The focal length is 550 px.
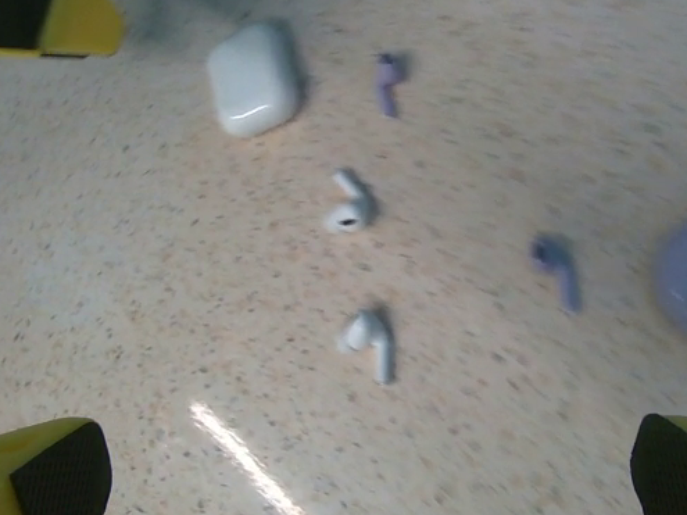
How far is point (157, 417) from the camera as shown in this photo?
0.272 metres

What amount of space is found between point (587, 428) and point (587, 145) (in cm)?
11.5

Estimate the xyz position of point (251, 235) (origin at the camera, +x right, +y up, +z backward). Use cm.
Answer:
(-4.6, 1.1, -27.5)

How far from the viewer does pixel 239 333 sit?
0.871 feet

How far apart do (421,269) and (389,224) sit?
0.087 feet

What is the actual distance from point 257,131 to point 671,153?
0.190 meters

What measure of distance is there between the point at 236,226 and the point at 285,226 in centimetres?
2.8

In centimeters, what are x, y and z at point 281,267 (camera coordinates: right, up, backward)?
(-3.0, -0.5, -26.5)

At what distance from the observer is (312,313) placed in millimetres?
254

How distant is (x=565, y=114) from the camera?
0.231 meters

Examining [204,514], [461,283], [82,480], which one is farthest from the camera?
[204,514]

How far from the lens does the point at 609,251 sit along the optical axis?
8.37 inches

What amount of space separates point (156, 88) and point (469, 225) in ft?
0.677

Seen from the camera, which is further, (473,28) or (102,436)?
(473,28)

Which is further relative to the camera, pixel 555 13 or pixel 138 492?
pixel 138 492

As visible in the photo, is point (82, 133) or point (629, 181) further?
point (82, 133)

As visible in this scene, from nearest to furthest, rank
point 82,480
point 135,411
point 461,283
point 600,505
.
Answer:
point 82,480 → point 600,505 → point 461,283 → point 135,411

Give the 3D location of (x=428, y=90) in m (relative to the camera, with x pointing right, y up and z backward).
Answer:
(0.041, 0.080, -0.257)

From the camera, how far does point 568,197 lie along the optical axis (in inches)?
8.79

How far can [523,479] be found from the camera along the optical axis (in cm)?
20.7

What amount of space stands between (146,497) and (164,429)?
0.032m

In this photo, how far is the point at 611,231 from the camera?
214mm

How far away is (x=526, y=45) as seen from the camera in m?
0.244
